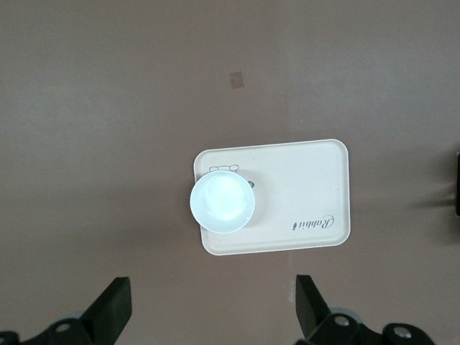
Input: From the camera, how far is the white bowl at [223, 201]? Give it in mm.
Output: around 551 mm
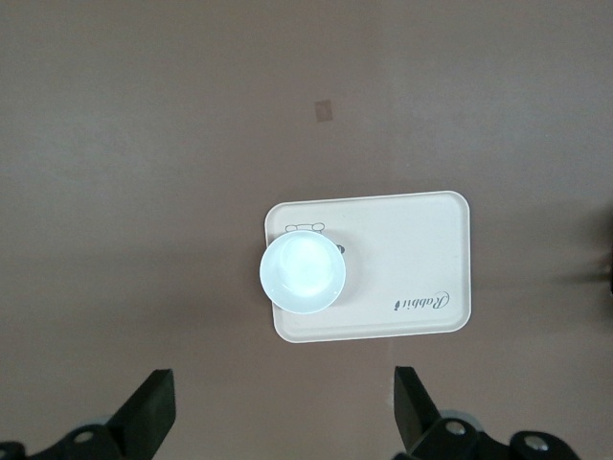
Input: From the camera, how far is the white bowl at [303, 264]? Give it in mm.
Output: around 552 mm
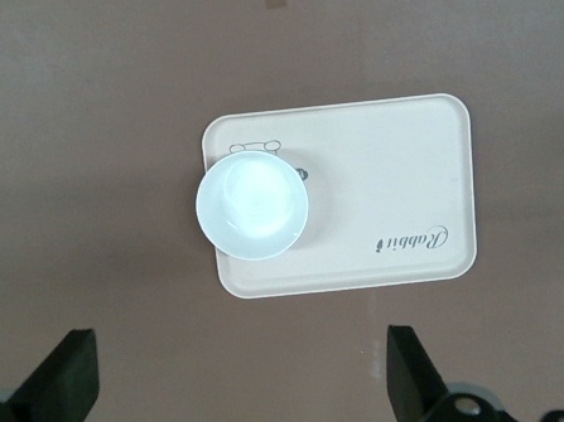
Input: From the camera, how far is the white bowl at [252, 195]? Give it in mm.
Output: around 556 mm
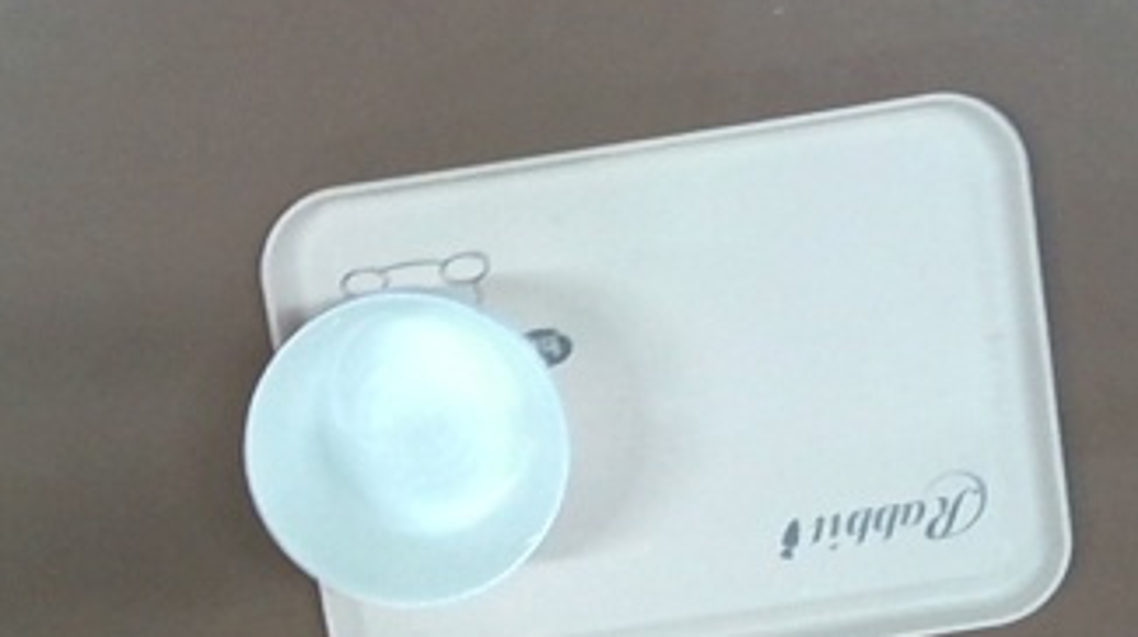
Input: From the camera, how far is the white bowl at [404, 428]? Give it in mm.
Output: around 537 mm
